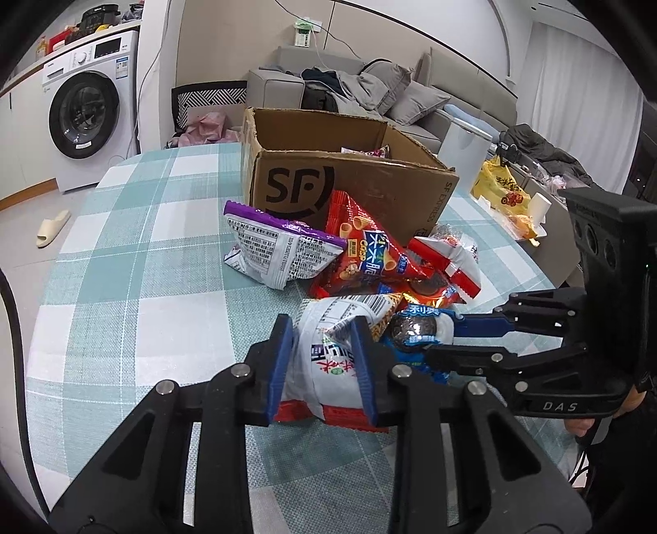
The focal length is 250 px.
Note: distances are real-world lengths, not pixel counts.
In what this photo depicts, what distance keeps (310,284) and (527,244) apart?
3.068 feet

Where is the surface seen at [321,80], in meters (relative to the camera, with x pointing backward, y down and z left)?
(-1.360, -1.166, 0.001)

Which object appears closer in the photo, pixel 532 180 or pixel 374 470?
pixel 374 470

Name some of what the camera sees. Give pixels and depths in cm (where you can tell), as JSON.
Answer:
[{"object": "table", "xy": [124, 254], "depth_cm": 24.1}, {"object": "red chip bag", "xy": [366, 254], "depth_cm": 22.8}, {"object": "open cardboard box", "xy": [349, 184], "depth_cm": 24.4}, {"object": "grey sofa", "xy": [432, 124], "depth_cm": 177.4}, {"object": "white packet", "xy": [324, 345], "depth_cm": 12.5}, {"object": "washing machine", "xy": [86, 110]}]

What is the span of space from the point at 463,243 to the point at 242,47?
212.5cm

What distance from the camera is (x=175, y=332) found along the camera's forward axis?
194 millimetres

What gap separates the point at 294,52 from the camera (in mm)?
1472

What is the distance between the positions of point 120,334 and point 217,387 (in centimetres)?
19.1

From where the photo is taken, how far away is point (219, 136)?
1.695 m

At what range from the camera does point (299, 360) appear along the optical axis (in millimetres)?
124

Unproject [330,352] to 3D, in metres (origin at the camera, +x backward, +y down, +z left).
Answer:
(-0.122, 0.047, -0.004)

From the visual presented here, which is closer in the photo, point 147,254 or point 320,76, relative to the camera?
point 147,254

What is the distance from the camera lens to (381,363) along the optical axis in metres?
0.085

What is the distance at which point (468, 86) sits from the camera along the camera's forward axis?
2.051 meters

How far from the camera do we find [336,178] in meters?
0.236

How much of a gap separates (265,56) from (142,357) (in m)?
2.185

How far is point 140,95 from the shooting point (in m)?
0.991

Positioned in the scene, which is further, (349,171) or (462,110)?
(462,110)
